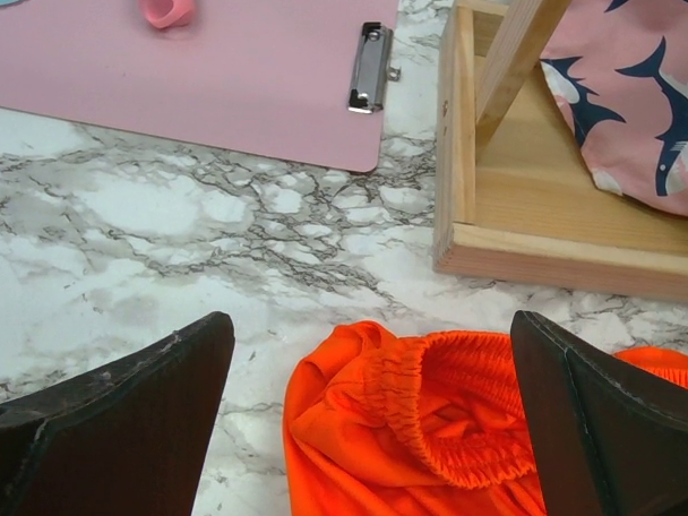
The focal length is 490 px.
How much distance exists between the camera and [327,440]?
10.27 inches

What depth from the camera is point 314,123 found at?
39.9 cm

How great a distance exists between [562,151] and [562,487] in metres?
0.371

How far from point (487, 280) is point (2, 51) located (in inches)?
15.87

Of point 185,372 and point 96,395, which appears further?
point 185,372

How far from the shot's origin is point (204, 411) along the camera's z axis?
0.426 feet

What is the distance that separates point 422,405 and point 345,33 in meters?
0.330

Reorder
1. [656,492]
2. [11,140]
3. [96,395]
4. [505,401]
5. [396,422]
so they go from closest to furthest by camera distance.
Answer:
[656,492], [96,395], [396,422], [505,401], [11,140]

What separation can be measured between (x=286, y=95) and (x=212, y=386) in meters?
0.319

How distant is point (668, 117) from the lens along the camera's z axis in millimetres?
377

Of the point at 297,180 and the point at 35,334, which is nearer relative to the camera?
the point at 35,334

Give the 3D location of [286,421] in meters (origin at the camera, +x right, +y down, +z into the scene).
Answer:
(-0.032, 0.094, 0.286)

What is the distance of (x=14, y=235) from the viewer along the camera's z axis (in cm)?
34.3

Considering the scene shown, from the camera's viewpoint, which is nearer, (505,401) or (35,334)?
(505,401)

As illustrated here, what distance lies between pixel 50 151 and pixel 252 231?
15.3 cm

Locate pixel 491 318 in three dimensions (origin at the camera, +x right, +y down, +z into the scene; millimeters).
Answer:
(109, 45, 351)

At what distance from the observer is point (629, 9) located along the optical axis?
0.388 metres

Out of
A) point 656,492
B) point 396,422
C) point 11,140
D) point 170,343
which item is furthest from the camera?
point 11,140

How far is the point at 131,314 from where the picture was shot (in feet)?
1.081

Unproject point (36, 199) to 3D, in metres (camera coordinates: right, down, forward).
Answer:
(-0.206, -0.039, 0.354)

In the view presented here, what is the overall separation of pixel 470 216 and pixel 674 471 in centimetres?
27.0

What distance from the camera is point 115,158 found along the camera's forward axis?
372 millimetres

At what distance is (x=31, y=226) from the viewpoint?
34.6cm
